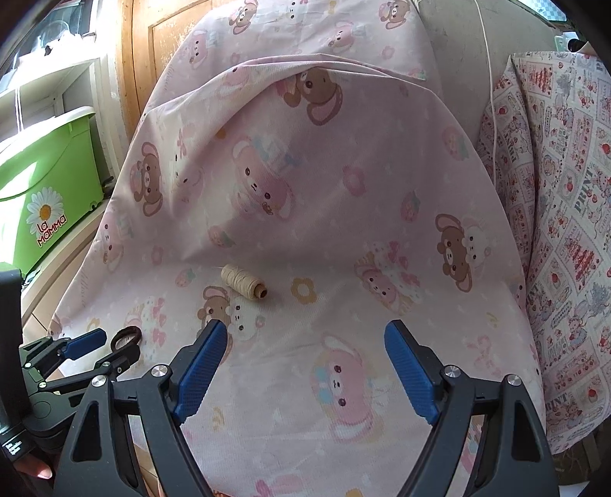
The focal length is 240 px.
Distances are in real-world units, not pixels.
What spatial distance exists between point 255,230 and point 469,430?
266 mm

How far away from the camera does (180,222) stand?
27.2cm

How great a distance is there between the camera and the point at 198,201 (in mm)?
250

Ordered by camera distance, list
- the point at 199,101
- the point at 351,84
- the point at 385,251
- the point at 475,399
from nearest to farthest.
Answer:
1. the point at 475,399
2. the point at 351,84
3. the point at 199,101
4. the point at 385,251

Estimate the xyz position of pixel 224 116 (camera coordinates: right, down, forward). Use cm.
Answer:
(-6.9, -11.3, 17.1)

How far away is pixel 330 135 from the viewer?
174mm

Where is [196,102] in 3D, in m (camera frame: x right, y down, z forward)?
(-0.101, -0.137, 0.173)

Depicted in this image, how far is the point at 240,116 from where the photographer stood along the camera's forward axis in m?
0.18

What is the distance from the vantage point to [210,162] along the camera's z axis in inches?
8.64

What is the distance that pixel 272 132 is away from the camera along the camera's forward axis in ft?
0.58

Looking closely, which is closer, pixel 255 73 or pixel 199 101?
pixel 255 73

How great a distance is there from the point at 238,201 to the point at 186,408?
18.8cm

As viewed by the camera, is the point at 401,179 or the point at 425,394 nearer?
the point at 425,394

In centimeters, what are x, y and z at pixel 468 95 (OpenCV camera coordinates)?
(26.0, -25.0, 25.2)

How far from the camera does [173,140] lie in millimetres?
208

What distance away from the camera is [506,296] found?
19.6 cm

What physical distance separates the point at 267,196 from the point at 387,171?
0.360 ft

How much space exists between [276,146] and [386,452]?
0.24 m

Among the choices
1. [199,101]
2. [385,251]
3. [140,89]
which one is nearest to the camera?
[199,101]

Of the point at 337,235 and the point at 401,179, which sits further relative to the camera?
the point at 337,235

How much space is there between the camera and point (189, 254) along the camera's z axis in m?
0.27

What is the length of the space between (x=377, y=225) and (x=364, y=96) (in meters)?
0.12

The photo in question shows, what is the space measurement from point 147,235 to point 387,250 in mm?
304
